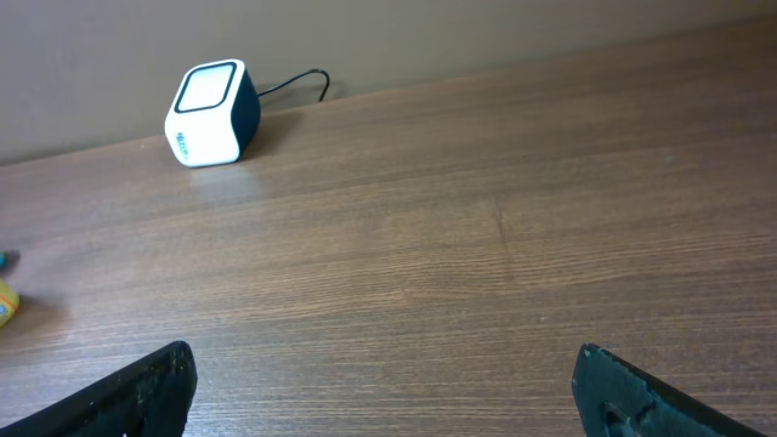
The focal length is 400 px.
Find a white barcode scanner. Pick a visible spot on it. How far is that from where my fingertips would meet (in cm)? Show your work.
Where the fingertips would meet: pixel (383, 361), depth ~ 9.5 cm
White barcode scanner: pixel (211, 121), depth ~ 45.2 cm
Ahead = object depth - fingertip depth = 45.2 - 9.5 = 35.7 cm
Right of the fingertips ~ -19.9 cm
Down from the fingertips ~ -14.5 cm
Total distance = sqrt(ahead**2 + right**2 + down**2) = sqrt(35.7**2 + (-19.9)**2 + (-14.5)**2) = 43.4 cm
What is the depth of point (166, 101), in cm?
59.5
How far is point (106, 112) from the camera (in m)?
0.606
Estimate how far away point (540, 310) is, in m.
0.243
